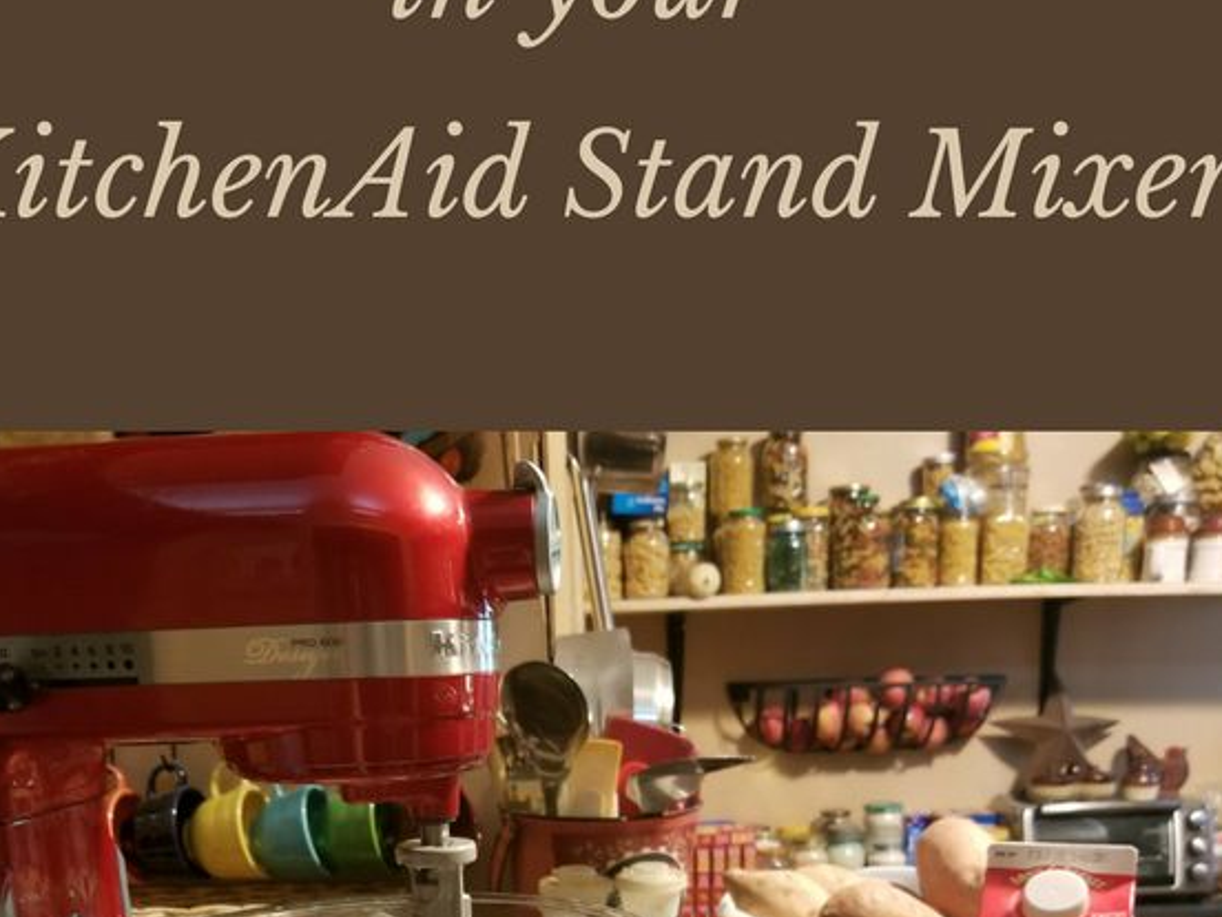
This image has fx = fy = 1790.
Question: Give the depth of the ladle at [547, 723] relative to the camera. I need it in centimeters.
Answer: 102.6

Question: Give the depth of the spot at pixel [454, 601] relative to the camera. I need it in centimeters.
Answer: 72.2

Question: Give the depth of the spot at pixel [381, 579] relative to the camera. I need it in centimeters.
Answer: 71.1

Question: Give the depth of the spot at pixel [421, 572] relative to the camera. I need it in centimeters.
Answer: 71.5

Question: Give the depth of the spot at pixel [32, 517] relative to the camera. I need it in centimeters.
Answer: 72.7

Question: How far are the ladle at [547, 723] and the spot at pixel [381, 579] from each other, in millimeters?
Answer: 339

